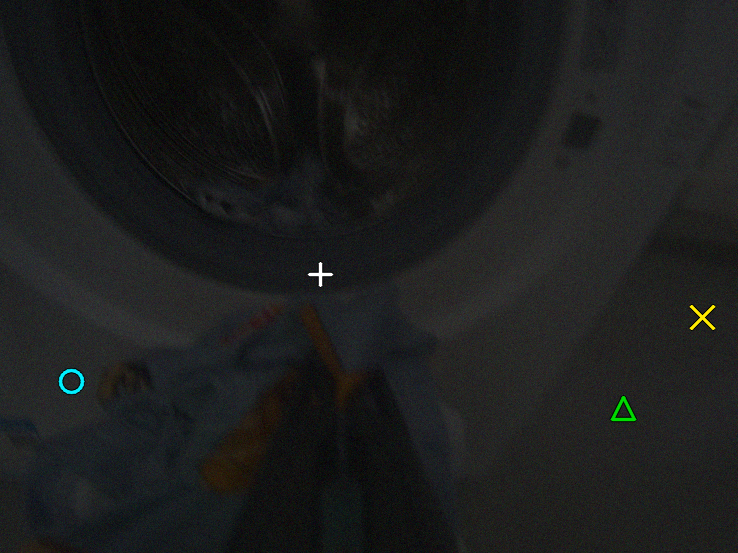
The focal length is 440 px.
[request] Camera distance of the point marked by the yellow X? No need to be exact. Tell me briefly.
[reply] 99 cm from the camera.
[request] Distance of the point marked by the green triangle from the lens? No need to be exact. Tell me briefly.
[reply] Close to 71 cm.
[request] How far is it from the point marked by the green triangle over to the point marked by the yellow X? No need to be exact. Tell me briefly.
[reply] Estimated: 46 cm.
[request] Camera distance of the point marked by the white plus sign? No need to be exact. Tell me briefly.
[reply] I'd say 34 cm.
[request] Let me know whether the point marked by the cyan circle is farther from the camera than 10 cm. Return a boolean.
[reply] True
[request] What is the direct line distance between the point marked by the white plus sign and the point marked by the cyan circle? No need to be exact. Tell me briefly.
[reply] About 22 cm, straight-line.
